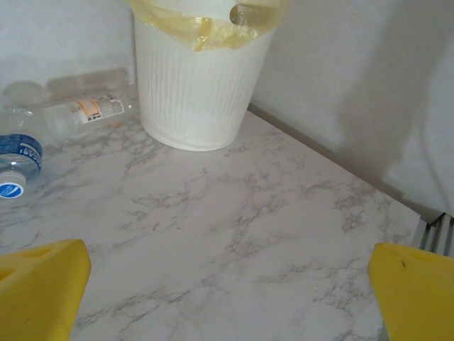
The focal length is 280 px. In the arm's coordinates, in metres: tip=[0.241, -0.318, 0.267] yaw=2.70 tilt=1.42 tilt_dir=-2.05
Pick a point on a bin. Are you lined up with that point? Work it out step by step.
Bin: at (199, 85)
Spot straight below the gripper: below the picture
Gap right in the picture ≈ -0.029 m
Gap up in the picture ≈ 0.379 m
Picture right, in the arm's axes = (cos(yaw), sin(yaw)) = (cos(2.70), sin(2.70)) = (-0.904, 0.427)
Picture up, in the arm's axes = (-sin(yaw), cos(yaw)) = (-0.427, -0.904)
Move = gap right * picture right + gap up * picture up = -0.029 * (-0.904, 0.427) + 0.379 * (-0.427, -0.904) = (-0.136, -0.355) m
Goal = tip + move = (0.241, -0.318) + (-0.136, -0.355) = (0.105, -0.673) m
Length of the move = sqrt((-0.136)^2 + (-0.355)^2) = 0.380 m
Lined up (within 0.02 m)? 0.380 >= 0.02, so no
